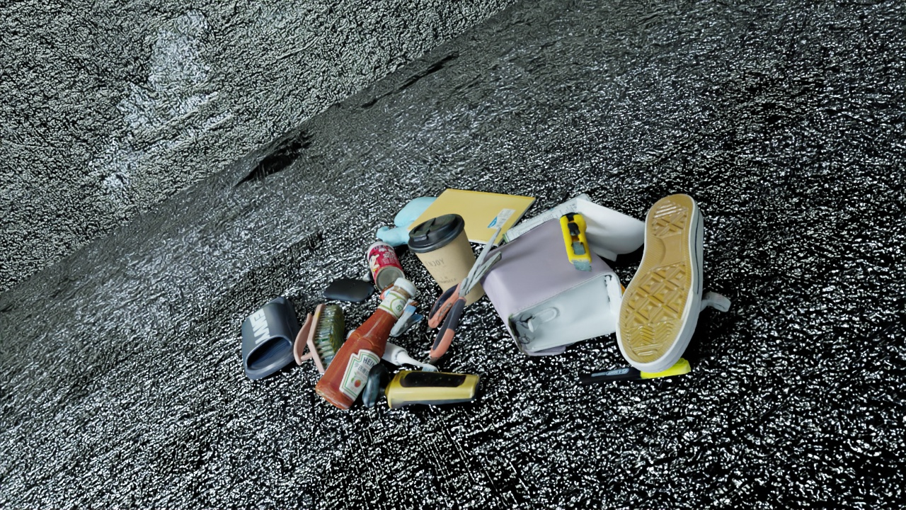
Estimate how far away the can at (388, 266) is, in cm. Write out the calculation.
Edge pixels: (376, 241), (391, 286)
Actual size across the view ≈ 8.5 cm
Apparent size = √((391 − 376)² + (286 − 241)²) = 47 px
Focal length ≈ 650 px
Depth = focal length × actual size ÷ apparent size = 650 × 8.5 ÷ 47 = 117.6 cm
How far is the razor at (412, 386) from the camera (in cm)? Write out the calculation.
Edge pixels: (364, 387), (476, 393)
Actual size across the view ≈ 14.5 cm
Apparent size = √((476 − 364)² + (393 − 387)²) = 112 px
Depth = focal length × actual size ÷ apparent size = 650 × 14.5 ÷ 112 = 84.2 cm
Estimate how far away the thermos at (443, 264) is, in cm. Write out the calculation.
Edge pixels: (440, 215), (469, 305)
Actual size across the view ≈ 14.4 cm
Apparent size = √((469 − 440)² + (305 − 215)²) = 95 px
Depth = focal length × actual size ÷ apparent size = 650 × 14.4 ÷ 95 = 98.5 cm
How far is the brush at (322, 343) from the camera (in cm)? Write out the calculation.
Edge pixels: (333, 303), (300, 364)
Actual size across the view ≈ 11.4 cm
Apparent size = √((333 − 300)² + (364 − 303)²) = 69 px
Depth = focal length × actual size ÷ apparent size = 650 × 11.4 ÷ 69 = 107.4 cm
